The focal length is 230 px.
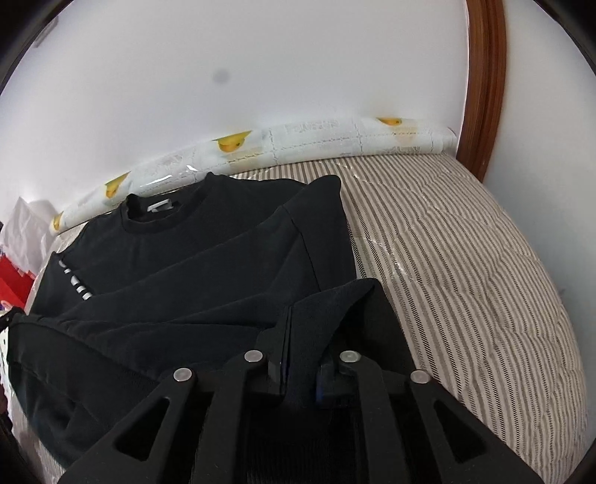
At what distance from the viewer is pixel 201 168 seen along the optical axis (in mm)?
311

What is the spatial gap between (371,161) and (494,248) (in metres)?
0.212

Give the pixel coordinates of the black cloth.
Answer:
[335,298]

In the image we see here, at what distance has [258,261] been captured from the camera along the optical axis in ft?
0.599

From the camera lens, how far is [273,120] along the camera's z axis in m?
0.327

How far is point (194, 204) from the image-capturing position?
25.6cm

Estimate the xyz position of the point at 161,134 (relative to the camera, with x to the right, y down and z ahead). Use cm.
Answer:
(-23.3, -19.4, 29.7)

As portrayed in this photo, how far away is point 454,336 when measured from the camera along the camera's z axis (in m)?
0.141

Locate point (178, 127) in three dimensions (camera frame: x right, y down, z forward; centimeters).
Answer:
(-19.9, -20.2, 29.9)

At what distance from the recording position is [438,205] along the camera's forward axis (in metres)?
0.238

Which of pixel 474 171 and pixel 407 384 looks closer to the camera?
pixel 407 384

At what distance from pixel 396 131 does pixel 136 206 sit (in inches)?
16.43

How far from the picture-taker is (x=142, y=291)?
176 millimetres

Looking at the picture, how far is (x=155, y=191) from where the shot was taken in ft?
1.016

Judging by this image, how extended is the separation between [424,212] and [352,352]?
212 mm

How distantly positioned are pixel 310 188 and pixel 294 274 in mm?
92

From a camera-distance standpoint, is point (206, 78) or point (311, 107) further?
point (311, 107)

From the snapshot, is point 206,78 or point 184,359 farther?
point 206,78
